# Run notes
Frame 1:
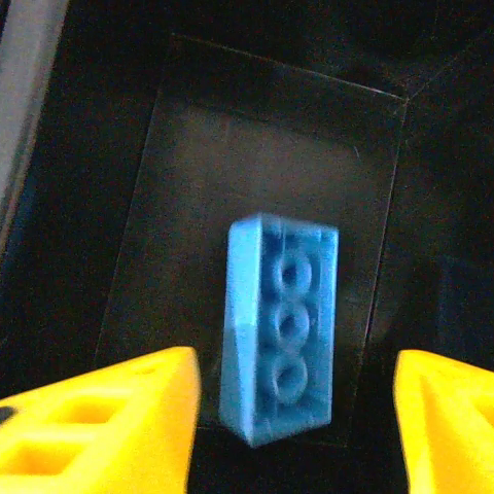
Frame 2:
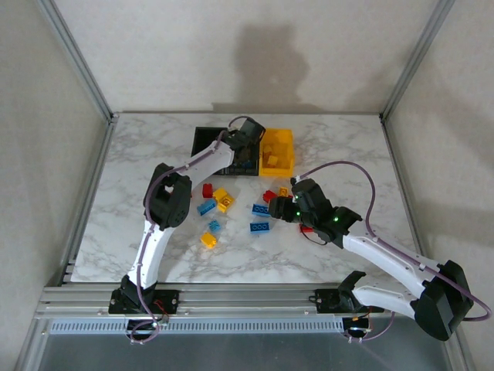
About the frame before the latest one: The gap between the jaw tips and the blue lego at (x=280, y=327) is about 1.2 inches.
